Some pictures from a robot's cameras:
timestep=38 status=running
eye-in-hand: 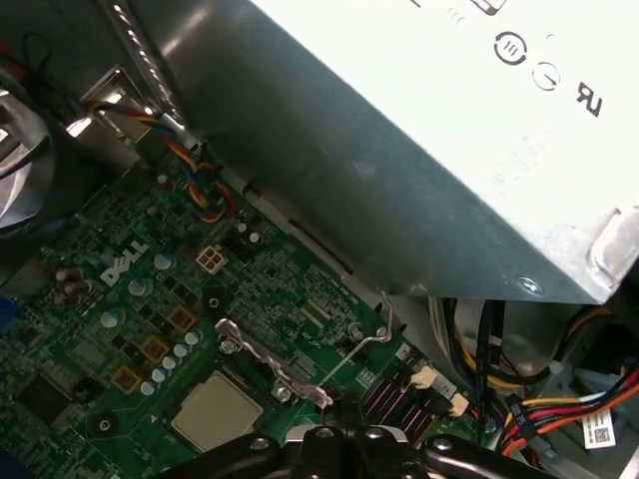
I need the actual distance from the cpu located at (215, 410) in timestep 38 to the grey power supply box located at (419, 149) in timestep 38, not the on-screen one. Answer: 0.166 metres.
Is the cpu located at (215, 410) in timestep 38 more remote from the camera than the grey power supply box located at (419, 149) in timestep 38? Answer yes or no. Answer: Yes.
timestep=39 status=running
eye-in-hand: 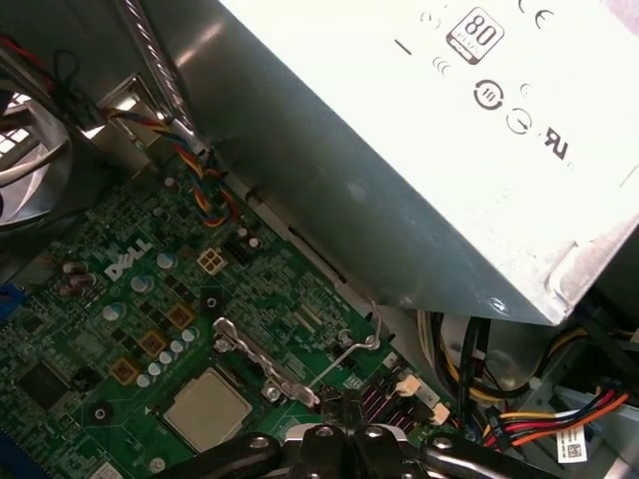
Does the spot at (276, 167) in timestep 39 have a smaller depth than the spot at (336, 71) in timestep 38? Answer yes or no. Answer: No.
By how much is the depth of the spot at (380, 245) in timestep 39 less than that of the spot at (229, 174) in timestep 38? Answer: 0.088 metres.
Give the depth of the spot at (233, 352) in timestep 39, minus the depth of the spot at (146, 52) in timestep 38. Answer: 0.061 metres.
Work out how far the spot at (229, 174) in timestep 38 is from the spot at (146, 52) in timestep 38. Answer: 0.079 metres.
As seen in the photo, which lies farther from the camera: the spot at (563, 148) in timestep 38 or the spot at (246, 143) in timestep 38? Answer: The spot at (246, 143) in timestep 38.
